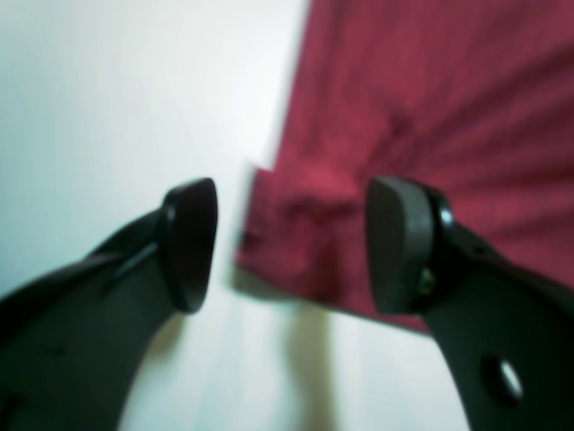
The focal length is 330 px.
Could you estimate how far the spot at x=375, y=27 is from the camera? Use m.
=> 0.186
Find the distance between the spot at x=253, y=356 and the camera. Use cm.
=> 15.0
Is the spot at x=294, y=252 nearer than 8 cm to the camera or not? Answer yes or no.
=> No.
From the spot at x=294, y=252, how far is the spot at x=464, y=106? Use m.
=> 0.127
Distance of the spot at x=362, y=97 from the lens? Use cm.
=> 18.0
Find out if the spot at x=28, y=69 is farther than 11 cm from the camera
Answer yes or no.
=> Yes.
